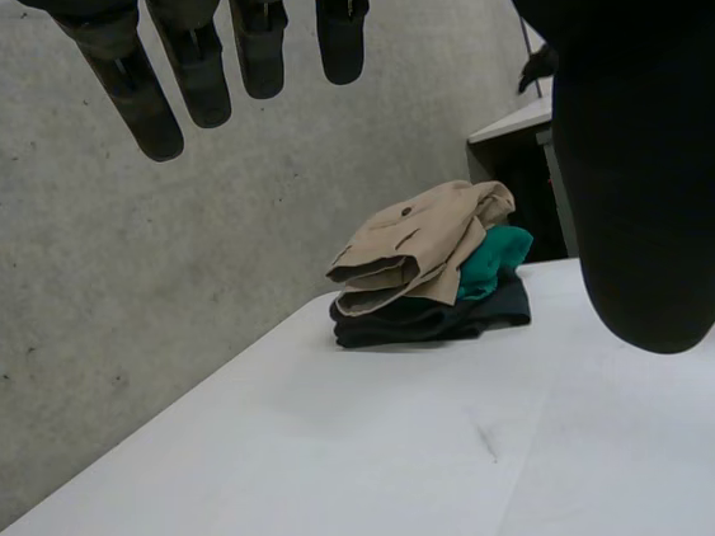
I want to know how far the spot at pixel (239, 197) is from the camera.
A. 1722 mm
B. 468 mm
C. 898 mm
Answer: C.
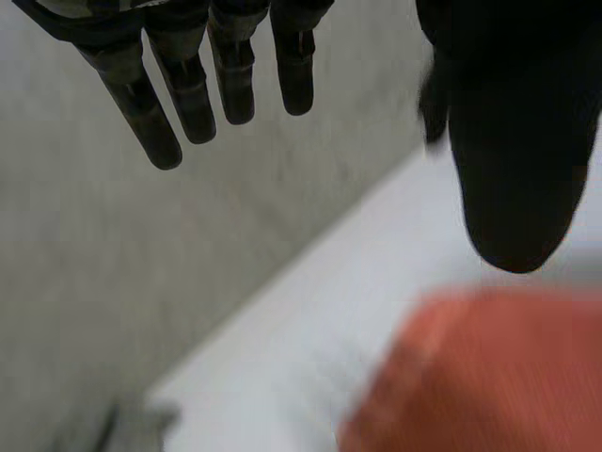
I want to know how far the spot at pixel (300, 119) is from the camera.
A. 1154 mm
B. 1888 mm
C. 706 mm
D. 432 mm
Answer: C.
